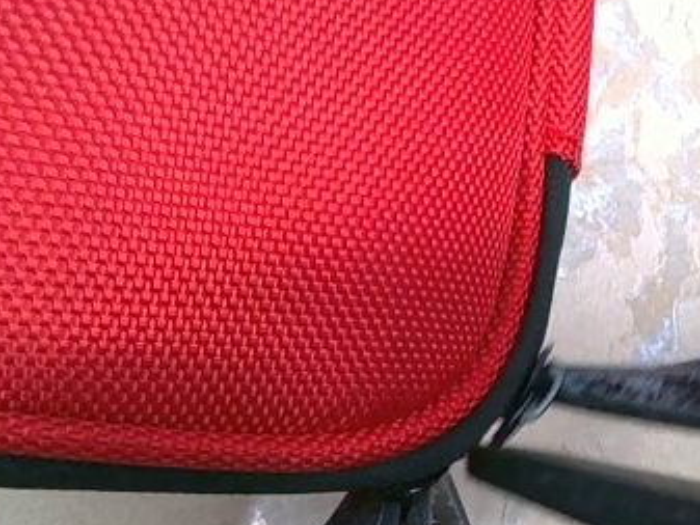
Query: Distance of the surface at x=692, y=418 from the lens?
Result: 11 centimeters
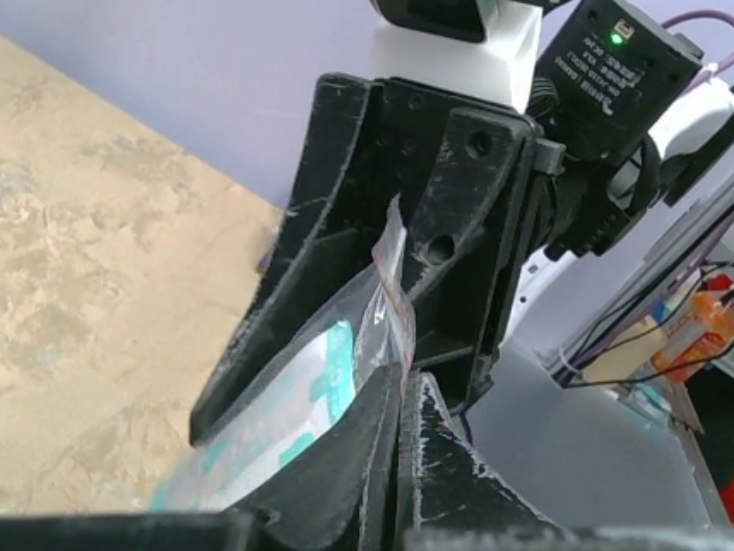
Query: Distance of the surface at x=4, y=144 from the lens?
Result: 64 centimeters
